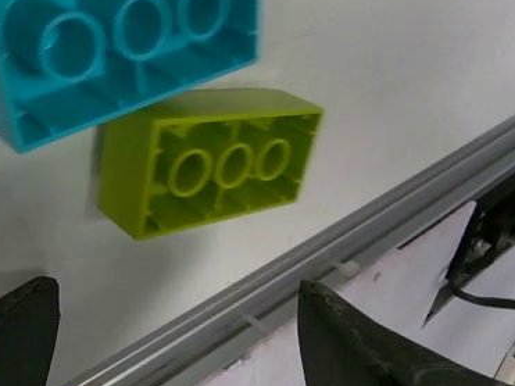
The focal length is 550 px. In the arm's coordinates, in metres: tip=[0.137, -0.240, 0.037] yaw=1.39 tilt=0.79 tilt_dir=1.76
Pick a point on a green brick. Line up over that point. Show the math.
Green brick: at (197, 158)
Spot straight below the gripper: (119, 249)
Gap right in the picture ≈ 0.014 m
Gap up in the picture ≈ 0.033 m
Picture right, in the arm's axes = (cos(yaw), sin(yaw)) = (cos(1.39), sin(1.39)) = (0.180, 0.984)
Picture up, in the arm's axes = (-sin(yaw), cos(yaw)) = (-0.984, 0.180)
Move = gap right * picture right + gap up * picture up = 0.014 * (0.180, 0.984) + 0.033 * (-0.984, 0.180) = (-0.030, 0.020) m
Target = tip + move = (0.137, -0.240) + (-0.030, 0.020) = (0.107, -0.220) m
Distance to move = sqrt((-0.030)^2 + 0.020^2) = 0.036 m
Lined up before moving (within 0.02 m)? 0.036 >= 0.02, so no
